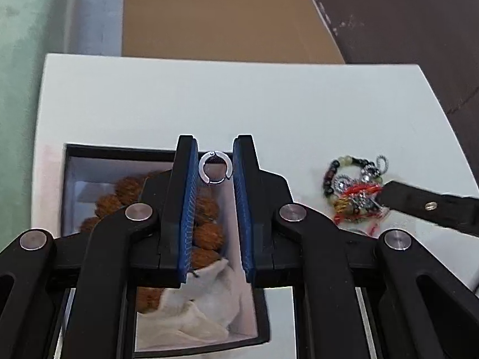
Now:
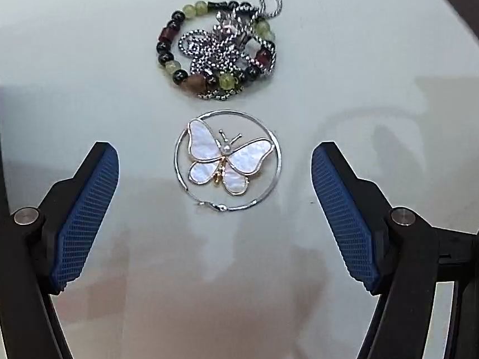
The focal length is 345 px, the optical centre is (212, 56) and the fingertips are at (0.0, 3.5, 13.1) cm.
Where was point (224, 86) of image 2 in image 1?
[361, 217]
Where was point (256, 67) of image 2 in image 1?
[376, 207]
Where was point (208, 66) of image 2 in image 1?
[353, 202]
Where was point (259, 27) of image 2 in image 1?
[378, 180]
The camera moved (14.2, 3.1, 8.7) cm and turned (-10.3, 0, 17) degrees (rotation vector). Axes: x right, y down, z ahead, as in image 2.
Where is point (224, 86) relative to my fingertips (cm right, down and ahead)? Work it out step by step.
In image 1: (361, 217)
Lens distortion: too large to triangulate
Estimated depth ~ 17.0 cm
Right of the camera = (x - centre x) * depth / focal length = (224 - 212) * 17.0 / 345 = 0.6 cm
Down from the camera = (y - centre y) * depth / focal length = (86 - 56) * 17.0 / 345 = 1.5 cm
Offset = (right, down, depth) - fingertips = (0.6, 1.5, 17.0) - (0.0, 3.5, 13.1) = (0.6, -2.0, 3.9) cm
Between the fingers? no
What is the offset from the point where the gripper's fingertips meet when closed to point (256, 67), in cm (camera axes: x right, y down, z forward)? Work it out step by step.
In image 1: (376, 207)
Lens distortion: too large to triangulate
Estimated depth ~ 17.6 cm
Right of the camera = (x - centre x) * depth / focal length = (256 - 212) * 17.6 / 345 = 2.2 cm
Down from the camera = (y - centre y) * depth / focal length = (67 - 56) * 17.6 / 345 = 0.6 cm
Offset = (right, down, depth) - fingertips = (2.2, 0.6, 17.6) - (0.0, 3.5, 13.1) = (2.2, -2.9, 4.5) cm
Between the fingers? no
